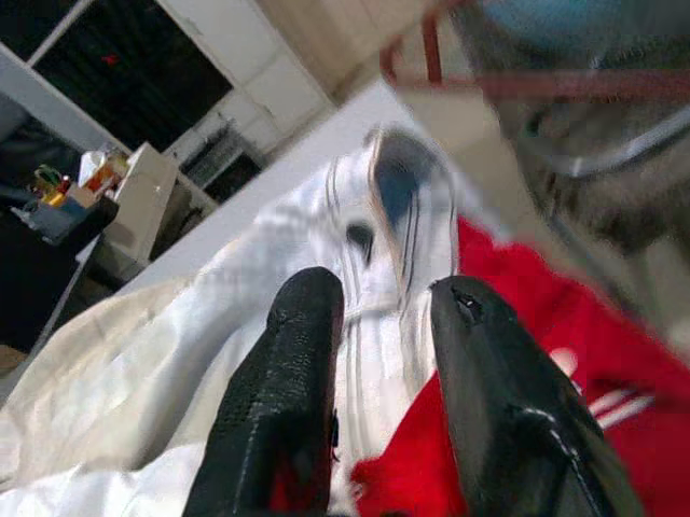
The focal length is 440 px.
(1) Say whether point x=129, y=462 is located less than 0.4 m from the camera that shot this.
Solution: Yes.
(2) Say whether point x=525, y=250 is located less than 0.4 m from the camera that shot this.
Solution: Yes.
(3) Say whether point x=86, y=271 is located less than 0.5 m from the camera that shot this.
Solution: No.
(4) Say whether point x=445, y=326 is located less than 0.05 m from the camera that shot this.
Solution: No.
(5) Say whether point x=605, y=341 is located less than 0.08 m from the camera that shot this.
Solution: No.
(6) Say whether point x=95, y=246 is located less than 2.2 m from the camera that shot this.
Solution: Yes.
